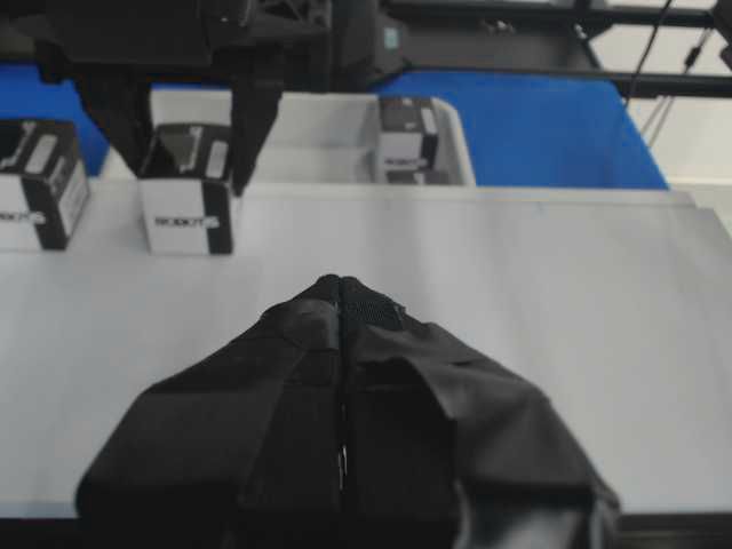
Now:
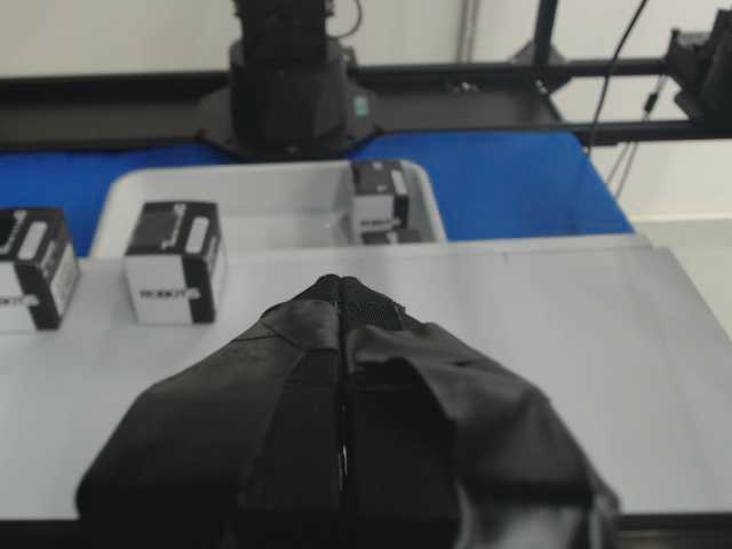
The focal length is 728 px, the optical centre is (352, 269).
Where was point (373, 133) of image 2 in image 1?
[401, 67]
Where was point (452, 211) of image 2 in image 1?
[481, 155]
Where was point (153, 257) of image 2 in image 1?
[171, 181]
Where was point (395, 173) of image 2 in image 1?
[425, 111]
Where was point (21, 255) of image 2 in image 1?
[28, 169]
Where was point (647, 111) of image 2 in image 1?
[688, 65]
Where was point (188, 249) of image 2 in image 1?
[208, 174]
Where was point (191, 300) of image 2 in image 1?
[209, 229]
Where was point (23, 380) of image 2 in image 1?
[26, 301]
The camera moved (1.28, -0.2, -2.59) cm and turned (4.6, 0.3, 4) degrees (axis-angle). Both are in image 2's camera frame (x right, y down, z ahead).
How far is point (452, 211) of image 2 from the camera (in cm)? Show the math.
Same point in image 1: (481, 155)
Lens distortion: small
Corrected for the turn = (481, 155) rotated by (-4.6, -0.3, -4) degrees = (470, 206)
Parallax in x = 470 - 452 = 18 px
Pixels from centre = 470 - 352 = 118 px
Depth = (focal length × move right - pixels from centre × move ahead) / parallax = (728 × 1.28 - 118 × (-2.59)) / 18 = (931.84 - (-305.62)) / 18 = 1237.46 / 18 = 68.7 cm
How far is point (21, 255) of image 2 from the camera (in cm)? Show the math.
Same point in image 1: (28, 169)
Lens distortion: small
Corrected for the turn = (28, 169) rotated by (-4.6, -0.3, -4) degrees = (21, 251)
Parallax in y = 251 - 255 = -4 px, too small to triangulate
Depth ≈ 42.1 cm
